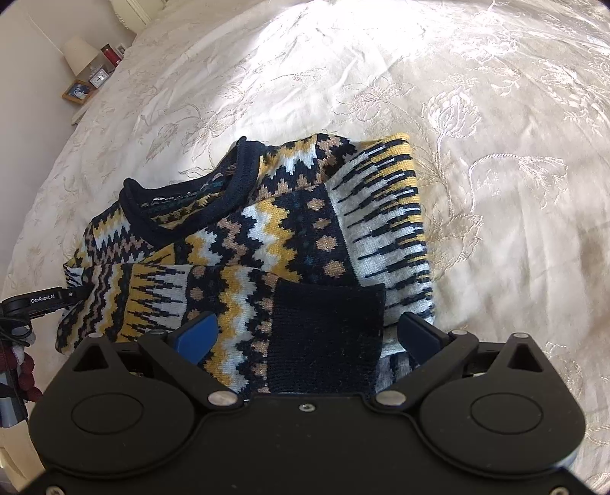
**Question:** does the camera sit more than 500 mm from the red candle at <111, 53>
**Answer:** yes

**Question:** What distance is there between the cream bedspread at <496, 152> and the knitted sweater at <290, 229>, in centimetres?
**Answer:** 16.8 cm

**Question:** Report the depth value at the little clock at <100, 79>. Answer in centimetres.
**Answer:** 108.0 cm

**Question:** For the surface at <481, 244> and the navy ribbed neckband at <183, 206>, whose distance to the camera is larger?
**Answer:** the navy ribbed neckband at <183, 206>

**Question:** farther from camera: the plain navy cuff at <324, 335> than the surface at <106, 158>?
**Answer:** no

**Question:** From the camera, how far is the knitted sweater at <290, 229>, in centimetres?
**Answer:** 20.3 cm

